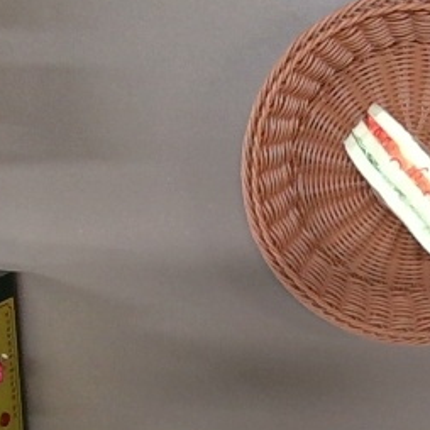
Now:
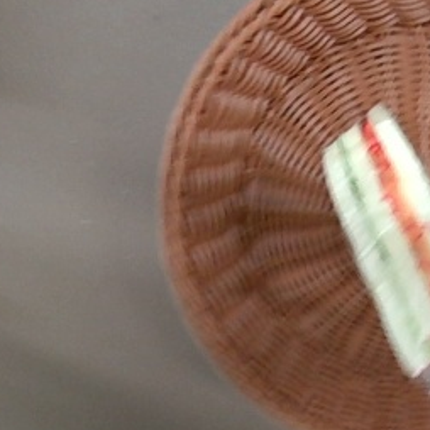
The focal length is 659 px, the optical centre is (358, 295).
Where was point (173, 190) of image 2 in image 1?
[252, 189]
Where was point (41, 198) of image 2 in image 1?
[153, 224]
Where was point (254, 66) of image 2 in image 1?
[288, 98]
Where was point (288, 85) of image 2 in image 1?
[310, 106]
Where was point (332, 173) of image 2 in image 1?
[353, 154]
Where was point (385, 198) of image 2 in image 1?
[392, 160]
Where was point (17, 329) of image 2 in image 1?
[150, 323]
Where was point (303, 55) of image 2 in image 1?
[316, 84]
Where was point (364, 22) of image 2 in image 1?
[351, 54]
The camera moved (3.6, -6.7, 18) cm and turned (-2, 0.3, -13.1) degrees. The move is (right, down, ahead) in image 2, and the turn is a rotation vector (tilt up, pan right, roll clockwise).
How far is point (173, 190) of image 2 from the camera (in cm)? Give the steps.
In image 1: (252, 189)
Lens distortion: small
Corrected for the turn = (252, 189) rotated by (2, -0.3, 13.1) degrees = (277, 143)
Shift in x = 277 - 173 = 104 px
Pixels from centre = 277 - 358 = -81 px
Depth = (focal length · move right - pixels from centre · move ahead) / shift = (659 · 3.6 - (-81) · 18) / 104 = (2372.4 - (-1458)) / 104 = 3830.4 / 104 = 36.8 cm
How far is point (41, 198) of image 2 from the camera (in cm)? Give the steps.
In image 1: (153, 224)
Lens distortion: small
Corrected for the turn = (153, 224) rotated by (2, -0.3, 13.1) degrees = (172, 155)
Shift in x = 172 - 41 = 131 px
Pixels from centre = 172 - 358 = -186 px
Depth = (focal length · move right - pixels from centre · move ahead) / shift = (659 · 3.6 - (-186) · 18) / 131 = (2372.4 - (-3348)) / 131 = 5720.4 / 131 = 43.7 cm
